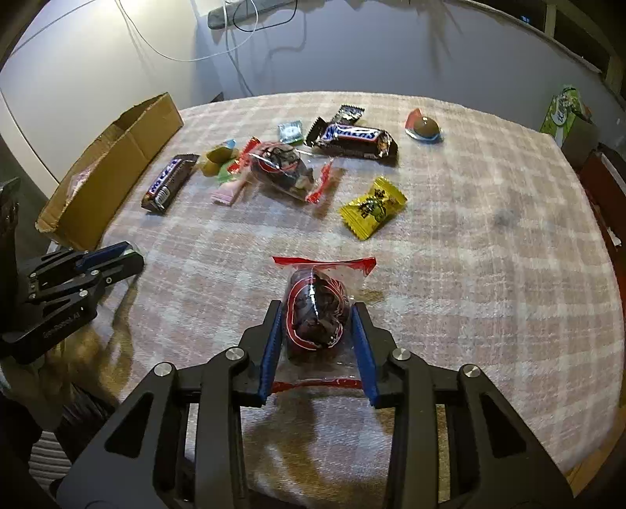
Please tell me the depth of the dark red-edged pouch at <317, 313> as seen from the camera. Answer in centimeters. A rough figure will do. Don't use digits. ten centimetres
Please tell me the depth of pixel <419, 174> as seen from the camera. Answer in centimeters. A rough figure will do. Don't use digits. eighteen centimetres
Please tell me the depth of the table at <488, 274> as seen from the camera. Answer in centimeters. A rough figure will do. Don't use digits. thirteen centimetres
